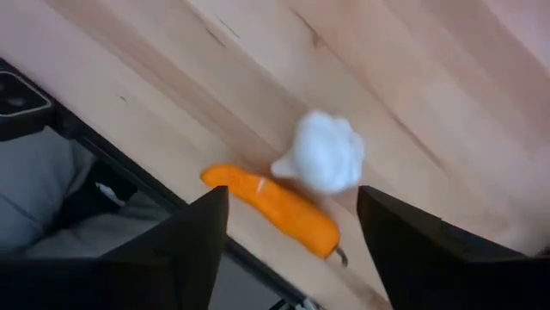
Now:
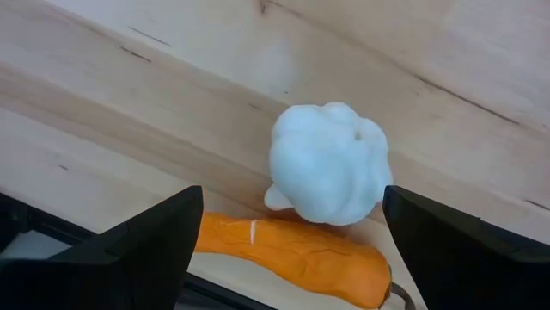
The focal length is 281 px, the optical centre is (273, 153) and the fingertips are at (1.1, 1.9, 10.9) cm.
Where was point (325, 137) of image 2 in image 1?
[333, 138]
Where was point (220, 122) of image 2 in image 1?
[256, 103]
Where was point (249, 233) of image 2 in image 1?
[257, 186]
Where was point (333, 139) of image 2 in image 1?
[337, 142]
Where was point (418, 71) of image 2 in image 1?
[394, 111]
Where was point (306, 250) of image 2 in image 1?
[292, 207]
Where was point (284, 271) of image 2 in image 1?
[274, 217]
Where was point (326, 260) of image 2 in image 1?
[303, 217]
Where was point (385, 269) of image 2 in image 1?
[336, 234]
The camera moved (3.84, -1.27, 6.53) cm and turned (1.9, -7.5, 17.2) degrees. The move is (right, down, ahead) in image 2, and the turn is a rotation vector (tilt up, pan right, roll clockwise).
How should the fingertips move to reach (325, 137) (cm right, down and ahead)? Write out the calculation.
Same point in image 1: (333, 138)
Lens distortion: small
With the camera's turn undone = (333, 138) rotated by (-1.9, 7.5, -17.2) degrees = (366, 124)
Parallax in x = 366 - 325 = 41 px
Pixels from centre = 366 - 273 = 93 px
Depth = (focal length · move right - pixels from centre · move ahead) / parallax = (281 · 3.84 - 93 · 6.53) / 41 = (1079.04 - 607.29) / 41 = 471.75 / 41 = 11.5 cm
Right of the camera = (x - centre x) · depth / focal length = (325 - 273) · 11.5 / 281 = 2.1 cm
Down from the camera = (y - centre y) · depth / focal length = (137 - 153) · 11.5 / 281 = -0.7 cm
From the fingertips = (right, down, depth) - fingertips = (2.1, -0.7, 11.5) - (1.1, 1.9, 10.9) = (1.0, -2.6, 0.6) cm
If I closed now, would that point be between the fingertips? no
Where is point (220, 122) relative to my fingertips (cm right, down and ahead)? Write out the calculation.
Same point in image 1: (256, 103)
Lens distortion: small
With the camera's turn undone = (256, 103) rotated by (-1.9, 7.5, -17.2) degrees = (280, 114)
Parallax in x = 280 - 220 = 60 px
Pixels from centre = 280 - 273 = 7 px
Depth = (focal length · move right - pixels from centre · move ahead) / parallax = (281 · 3.84 - 7 · 6.53) / 60 = (1079.04 - 45.71) / 60 = 1033.33 / 60 = 17.2 cm
Right of the camera = (x - centre x) · depth / focal length = (220 - 273) · 17.2 / 281 = -3.2 cm
Down from the camera = (y - centre y) · depth / focal length = (122 - 153) · 17.2 / 281 = -1.9 cm
From the fingertips = (right, down, depth) - fingertips = (-3.2, -1.9, 17.2) - (1.1, 1.9, 10.9) = (-4.3, -3.8, 6.3) cm
If I closed now, would that point be between the fingertips? no
